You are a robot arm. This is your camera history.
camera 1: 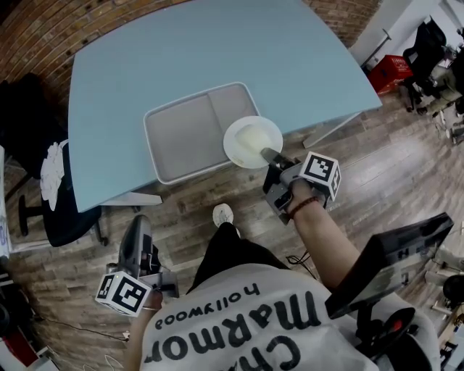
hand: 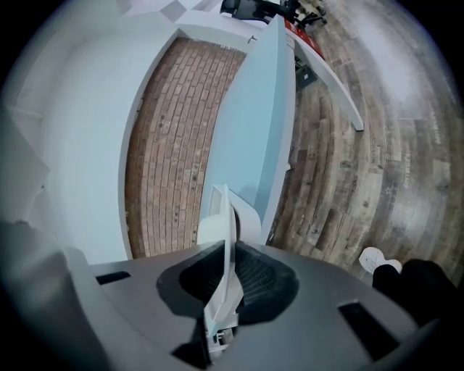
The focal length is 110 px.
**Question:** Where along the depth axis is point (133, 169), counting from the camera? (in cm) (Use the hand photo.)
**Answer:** The depth of point (133, 169) is 73.0 cm.

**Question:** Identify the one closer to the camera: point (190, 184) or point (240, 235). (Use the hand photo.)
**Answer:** Of point (190, 184) and point (240, 235), the shallower in depth is point (240, 235).

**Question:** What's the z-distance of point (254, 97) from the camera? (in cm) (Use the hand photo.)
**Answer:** In camera coordinates, point (254, 97) has a depth of 19.2 cm.

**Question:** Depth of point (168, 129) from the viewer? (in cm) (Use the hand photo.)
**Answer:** Point (168, 129) sits 76.0 cm from the camera.

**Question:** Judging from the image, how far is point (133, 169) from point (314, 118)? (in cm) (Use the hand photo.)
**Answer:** The distance separating point (133, 169) and point (314, 118) is roughly 161.8 cm.

